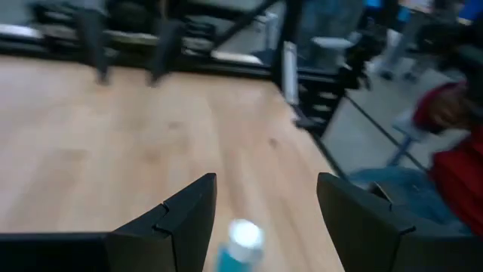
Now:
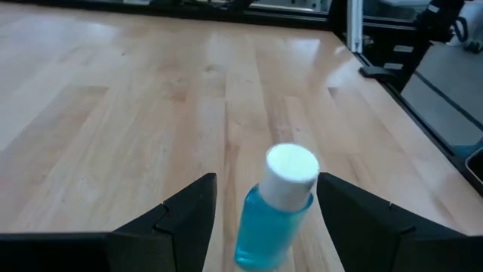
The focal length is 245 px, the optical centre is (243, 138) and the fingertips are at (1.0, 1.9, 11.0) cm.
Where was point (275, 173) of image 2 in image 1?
[237, 243]
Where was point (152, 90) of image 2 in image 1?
[126, 151]
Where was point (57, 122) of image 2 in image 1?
[49, 188]
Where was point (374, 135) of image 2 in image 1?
[303, 181]
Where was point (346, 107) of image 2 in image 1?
[283, 157]
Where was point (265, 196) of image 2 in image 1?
[233, 256]
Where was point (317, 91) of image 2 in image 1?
[261, 142]
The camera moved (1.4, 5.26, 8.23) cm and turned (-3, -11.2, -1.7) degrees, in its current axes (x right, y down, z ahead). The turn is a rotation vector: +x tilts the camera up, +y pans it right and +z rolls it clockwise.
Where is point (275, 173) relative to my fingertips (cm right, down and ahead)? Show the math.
Same point in image 1: (237, 243)
Lens distortion: small
Corrected for the turn = (237, 243) rotated by (3, 11.2, 1.7) degrees = (282, 230)
Shift in y = 230 - 173 = 57 px
Pixels from centre = 230 - 138 = 92 px
Depth = (focal length * move down - pixels from centre * move ahead) / shift = (245 * 5.26 - 92 * 8.23) / 57 = (1288.7 - 757.16) / 57 = 531.54 / 57 = 9.3 cm
Right of the camera = (x - centre x) * depth / focal length = (275 - 243) * 9.3 / 245 = 1.2 cm
Down from the camera = (y - centre y) * depth / focal length = (173 - 138) * 9.3 / 245 = 1.3 cm
From the fingertips = (right, down, depth) - fingertips = (1.2, 1.3, 9.3) - (1.0, 1.9, 11.0) = (0.2, -0.6, -1.7) cm
Would the fingertips close on that exact spot? maybe
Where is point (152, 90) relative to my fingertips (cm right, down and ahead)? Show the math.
Same point in image 1: (126, 151)
Lens distortion: small
Corrected for the turn = (126, 151) rotated by (3, 11.2, 1.7) degrees = (180, 135)
Shift in y = 135 - 90 = 45 px
Pixels from centre = 135 - 138 = -3 px
Depth = (focal length * move down - pixels from centre * move ahead) / shift = (245 * 5.26 - (-3) * 8.23) / 45 = (1288.7 - (-24.69)) / 45 = 1313.39 / 45 = 29.2 cm
Right of the camera = (x - centre x) * depth / focal length = (152 - 243) * 29.2 / 245 = -10.8 cm
Down from the camera = (y - centre y) * depth / focal length = (90 - 138) * 29.2 / 245 = -5.7 cm
From the fingertips = (right, down, depth) - fingertips = (-10.8, -5.7, 29.2) - (1.0, 1.9, 11.0) = (-11.8, -7.6, 18.2) cm
Would the fingertips close on that exact spot? no
